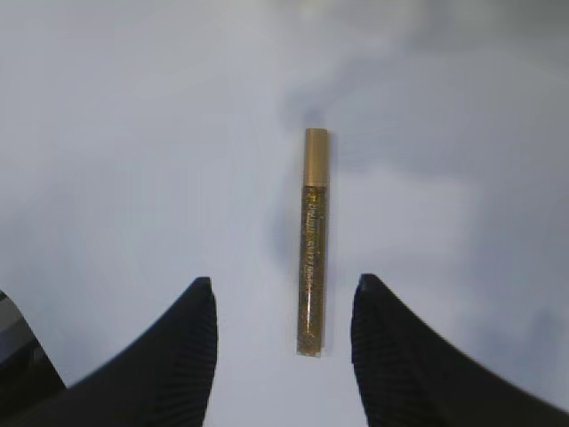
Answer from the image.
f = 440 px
Question: Tell me the sideways distance I'd have to cover to line up with the gold glitter glue tube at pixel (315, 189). In inches, please.
Answer: 0.8 inches right

Question: How far is the gold glitter glue tube from where the picture was taken in inches?
Answer: 9.6 inches

